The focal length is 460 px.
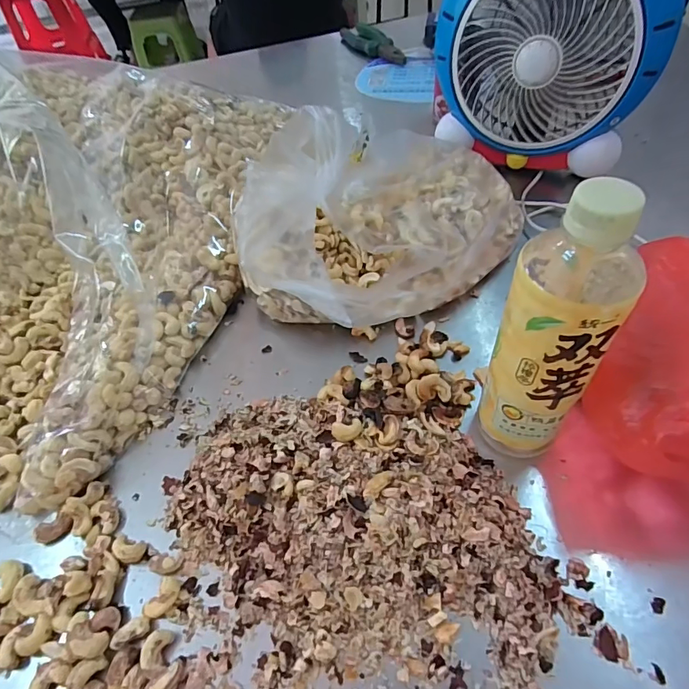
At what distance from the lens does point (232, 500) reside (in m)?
0.33

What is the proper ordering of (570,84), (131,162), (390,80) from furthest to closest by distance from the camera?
(390,80)
(131,162)
(570,84)

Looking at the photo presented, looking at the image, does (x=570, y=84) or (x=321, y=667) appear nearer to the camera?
(x=321, y=667)

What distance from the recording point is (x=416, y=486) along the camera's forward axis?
32.0 cm

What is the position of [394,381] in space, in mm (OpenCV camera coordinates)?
(43, 32, 393)

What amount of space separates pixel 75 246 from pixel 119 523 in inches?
9.88

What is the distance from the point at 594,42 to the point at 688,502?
0.45 metres

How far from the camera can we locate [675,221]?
516 mm

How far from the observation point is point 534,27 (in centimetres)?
48.7

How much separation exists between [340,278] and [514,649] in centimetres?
30.9

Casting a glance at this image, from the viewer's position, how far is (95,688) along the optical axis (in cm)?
28.2

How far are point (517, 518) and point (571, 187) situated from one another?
457 mm

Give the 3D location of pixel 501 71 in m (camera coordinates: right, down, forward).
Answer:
(0.180, -0.314, 0.524)

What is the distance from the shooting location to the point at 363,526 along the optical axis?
306mm

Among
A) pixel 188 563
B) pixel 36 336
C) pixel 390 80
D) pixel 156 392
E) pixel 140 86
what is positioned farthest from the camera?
pixel 390 80

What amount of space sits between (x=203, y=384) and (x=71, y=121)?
41.1 centimetres

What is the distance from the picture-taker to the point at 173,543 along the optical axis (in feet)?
1.10

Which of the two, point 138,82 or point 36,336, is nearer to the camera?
point 36,336

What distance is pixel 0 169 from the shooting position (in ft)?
1.76

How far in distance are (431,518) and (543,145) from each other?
1.554ft

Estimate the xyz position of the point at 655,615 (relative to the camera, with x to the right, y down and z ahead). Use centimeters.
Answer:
(19.3, 16.8, 28.2)

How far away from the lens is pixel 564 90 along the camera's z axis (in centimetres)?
51.0

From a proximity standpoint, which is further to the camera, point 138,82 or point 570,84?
point 138,82
